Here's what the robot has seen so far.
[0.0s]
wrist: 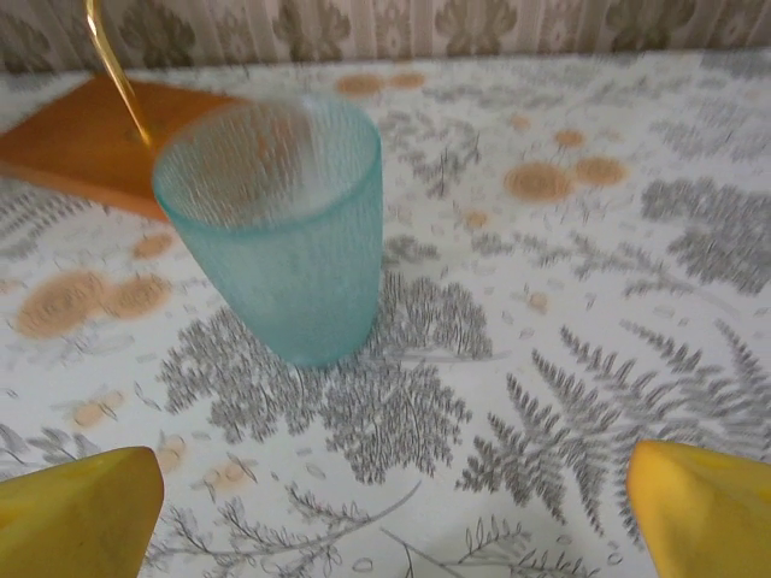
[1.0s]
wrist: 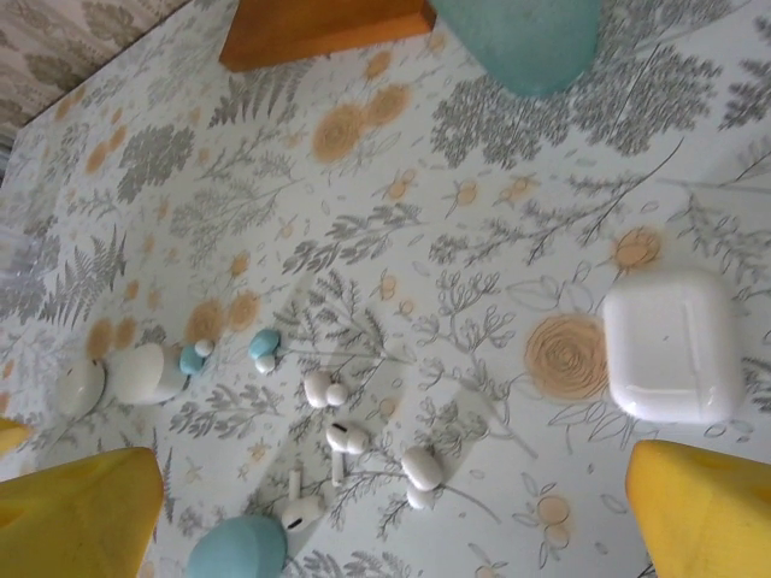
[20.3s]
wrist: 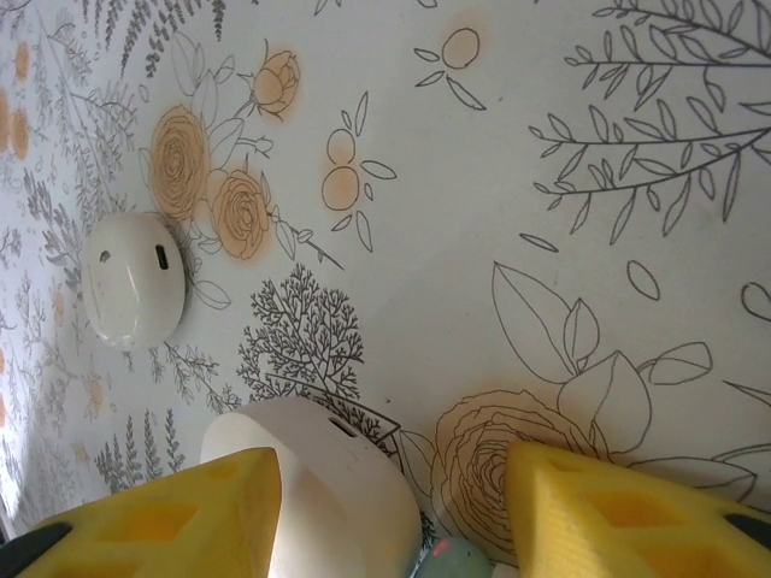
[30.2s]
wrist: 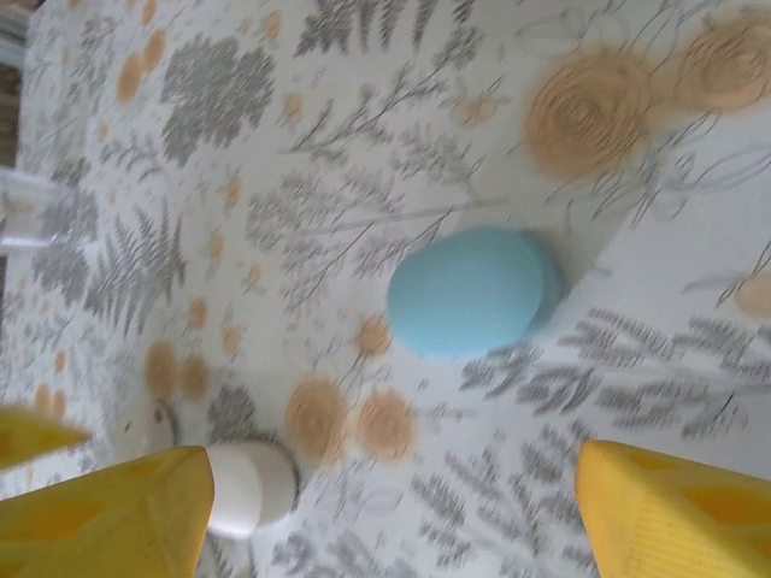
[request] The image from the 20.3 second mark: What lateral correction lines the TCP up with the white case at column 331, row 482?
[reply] left 13 mm
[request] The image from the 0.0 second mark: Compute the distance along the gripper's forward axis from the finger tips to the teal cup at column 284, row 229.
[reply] 60 mm
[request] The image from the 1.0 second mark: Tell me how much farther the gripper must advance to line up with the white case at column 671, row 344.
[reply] 78 mm
